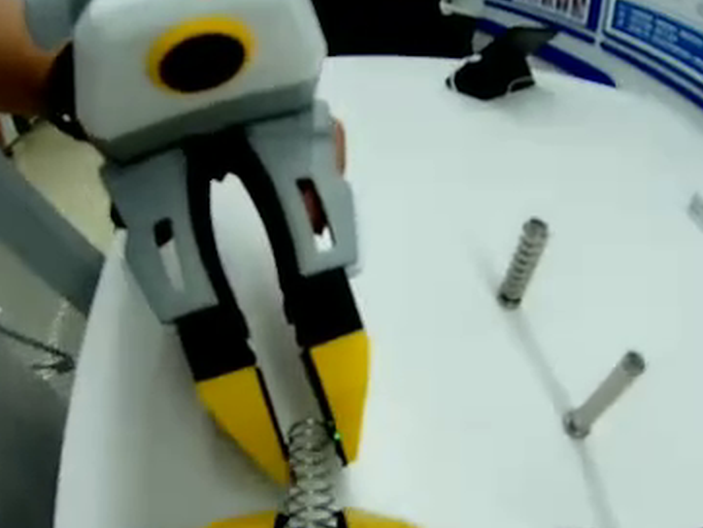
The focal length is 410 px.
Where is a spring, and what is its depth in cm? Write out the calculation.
Location: (311, 509)
Edges: (287, 492), (334, 493)
Span in the image = √((334 - 287)² + (493 - 492)²) = 47 px
Actual span ≈ 1.5 cm
Distance = focal length × actual span / span in the image = 410 × 1.5 / 47 = 13.1 cm
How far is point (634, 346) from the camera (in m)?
0.200
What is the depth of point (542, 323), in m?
0.215
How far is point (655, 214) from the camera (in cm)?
29.8
